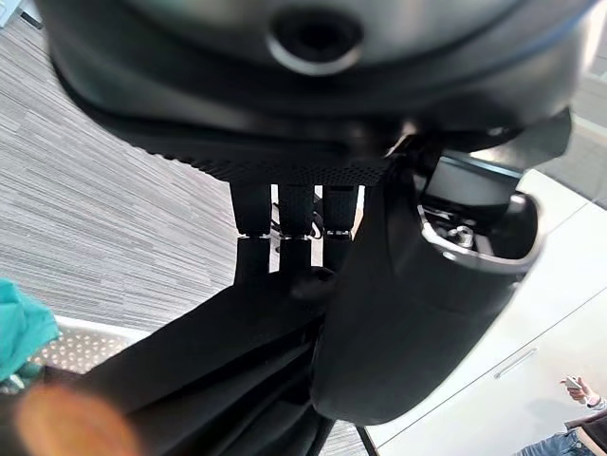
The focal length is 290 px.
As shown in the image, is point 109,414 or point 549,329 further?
point 549,329

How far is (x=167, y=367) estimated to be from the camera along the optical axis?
0.337 feet

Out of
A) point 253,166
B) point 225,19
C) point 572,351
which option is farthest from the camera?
point 572,351

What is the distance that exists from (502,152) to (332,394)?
3.29 inches

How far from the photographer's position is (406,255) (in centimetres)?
6.3

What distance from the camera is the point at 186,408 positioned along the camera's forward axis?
98 mm

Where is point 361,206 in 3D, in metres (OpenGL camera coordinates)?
(0.022, 0.016, -0.139)

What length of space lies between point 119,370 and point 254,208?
3.24 inches

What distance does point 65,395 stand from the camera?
0.10m

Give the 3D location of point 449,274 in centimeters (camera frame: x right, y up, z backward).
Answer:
(2.8, -0.7, -6.0)

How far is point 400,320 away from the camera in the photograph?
69 mm

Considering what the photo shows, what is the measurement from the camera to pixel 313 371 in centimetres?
10.1

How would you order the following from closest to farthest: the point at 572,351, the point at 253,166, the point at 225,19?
the point at 225,19, the point at 253,166, the point at 572,351

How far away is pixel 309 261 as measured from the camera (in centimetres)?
14.5

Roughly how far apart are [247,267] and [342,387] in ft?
0.24

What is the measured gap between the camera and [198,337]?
10.8 centimetres

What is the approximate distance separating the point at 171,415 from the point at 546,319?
69.69 inches

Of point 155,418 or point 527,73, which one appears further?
point 155,418

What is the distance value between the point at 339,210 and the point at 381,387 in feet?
0.27

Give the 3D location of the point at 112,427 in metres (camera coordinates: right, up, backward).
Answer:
(-0.067, -0.061, -0.094)

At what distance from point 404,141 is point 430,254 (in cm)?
2.6

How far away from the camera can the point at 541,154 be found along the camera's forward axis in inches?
2.51
